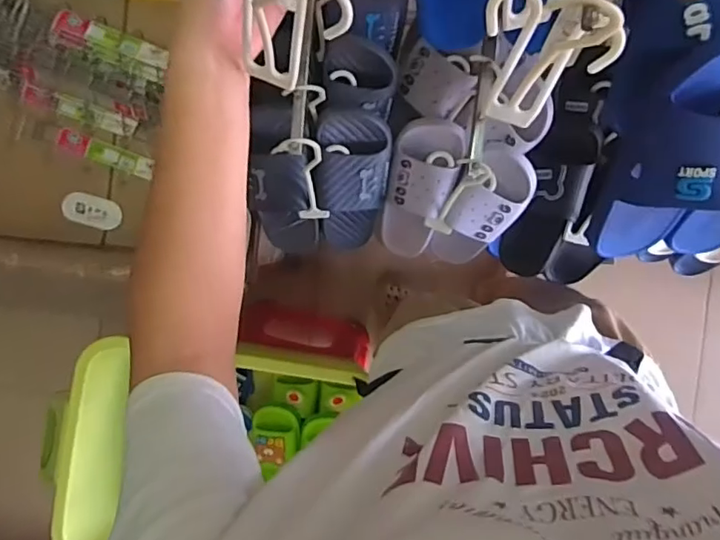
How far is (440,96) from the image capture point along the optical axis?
73.0 cm

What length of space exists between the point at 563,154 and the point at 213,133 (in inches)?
20.59

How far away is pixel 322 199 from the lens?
741mm

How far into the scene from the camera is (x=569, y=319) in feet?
2.091

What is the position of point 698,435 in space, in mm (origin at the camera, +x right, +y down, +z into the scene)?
(219, 107, 336)

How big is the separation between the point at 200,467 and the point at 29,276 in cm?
76.5

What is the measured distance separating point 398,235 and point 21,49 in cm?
60.4

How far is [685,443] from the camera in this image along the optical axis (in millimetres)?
327

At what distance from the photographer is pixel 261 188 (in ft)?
2.391

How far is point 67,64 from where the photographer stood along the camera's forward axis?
31.03 inches

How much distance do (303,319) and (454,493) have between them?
4.159 ft

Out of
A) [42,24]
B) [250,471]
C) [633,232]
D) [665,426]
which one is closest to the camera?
[665,426]

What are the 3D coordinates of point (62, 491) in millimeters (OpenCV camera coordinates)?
(-466, 348, 871)

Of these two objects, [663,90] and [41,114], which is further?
[41,114]

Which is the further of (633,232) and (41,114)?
(41,114)

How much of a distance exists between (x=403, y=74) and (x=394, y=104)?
4.4 centimetres

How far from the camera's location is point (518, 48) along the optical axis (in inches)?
14.93

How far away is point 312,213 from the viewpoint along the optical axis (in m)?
0.749

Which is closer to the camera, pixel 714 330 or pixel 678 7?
pixel 678 7

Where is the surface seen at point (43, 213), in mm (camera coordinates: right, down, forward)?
(-529, -94, 930)

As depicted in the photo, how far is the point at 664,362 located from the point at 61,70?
1816 mm

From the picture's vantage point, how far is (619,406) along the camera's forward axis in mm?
396

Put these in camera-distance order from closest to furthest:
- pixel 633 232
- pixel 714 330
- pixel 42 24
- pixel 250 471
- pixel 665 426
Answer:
pixel 665 426, pixel 250 471, pixel 633 232, pixel 42 24, pixel 714 330
